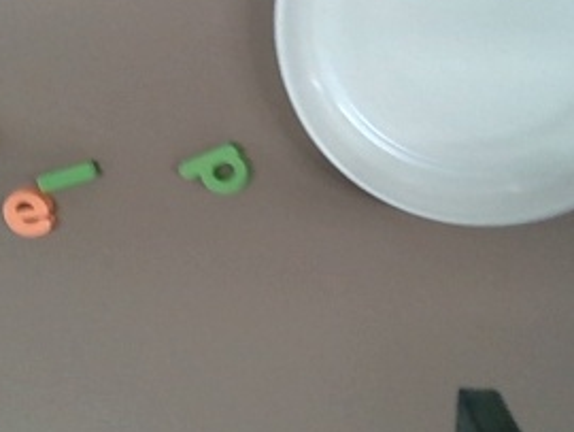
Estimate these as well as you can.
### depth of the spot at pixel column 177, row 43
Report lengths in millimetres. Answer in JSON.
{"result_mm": 403}

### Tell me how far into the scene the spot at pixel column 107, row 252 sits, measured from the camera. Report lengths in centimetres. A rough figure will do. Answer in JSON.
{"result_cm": 46}

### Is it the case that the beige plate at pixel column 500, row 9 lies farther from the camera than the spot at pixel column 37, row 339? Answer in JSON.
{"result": false}

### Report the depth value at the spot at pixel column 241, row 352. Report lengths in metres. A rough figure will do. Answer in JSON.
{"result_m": 0.48}

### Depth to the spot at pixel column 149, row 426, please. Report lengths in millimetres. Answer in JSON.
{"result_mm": 504}

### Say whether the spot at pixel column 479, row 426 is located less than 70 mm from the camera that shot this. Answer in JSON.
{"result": false}

